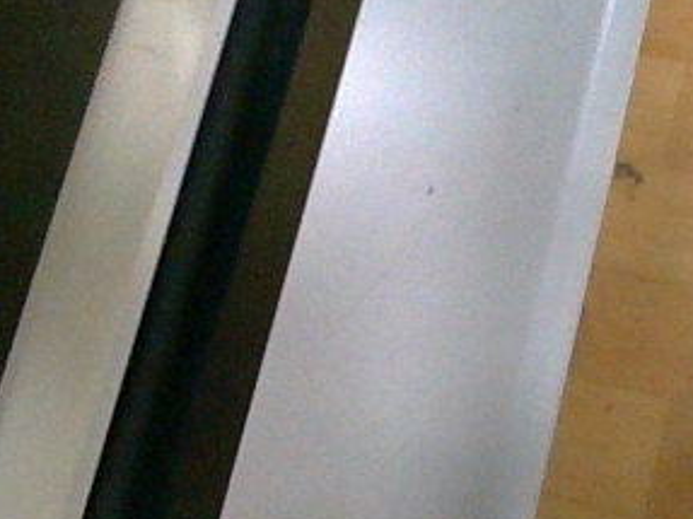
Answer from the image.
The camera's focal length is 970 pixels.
- Tell me the distance between the surface at <674, 512> and the long black bar handle seen at <191, 336>.
A. 85.1 inches B. 41.7 inches
- B
- Tell me the distance between the surface at <440, 440> and the surface at <177, 261>.
A. 28.2 inches B. 58.2 inches C. 13.7 inches D. 6.6 inches
- D
- Tell me the distance between the surface at <404, 416> and the surface at <604, 148>.
A. 1.8 inches B. 0.5 inches C. 1.0 inches D. 3.4 inches
- D
- Tell me the distance between the surface at <626, 392> and the surface at <464, 165>.
A. 35.6 inches B. 9.0 inches C. 4.5 inches D. 17.9 inches
- A
- Which is nearer in depth, the surface at <674, 512> or the long black bar handle seen at <191, 336>?
A. the long black bar handle seen at <191, 336> B. the surface at <674, 512>
- A
- Report the depth value at the surface at <404, 416>.
A. 9.6 inches B. 20.1 inches
- A
- What's the z-distance of the surface at <626, 392> from the camera?
A. 43.2 inches B. 20.8 inches
- A
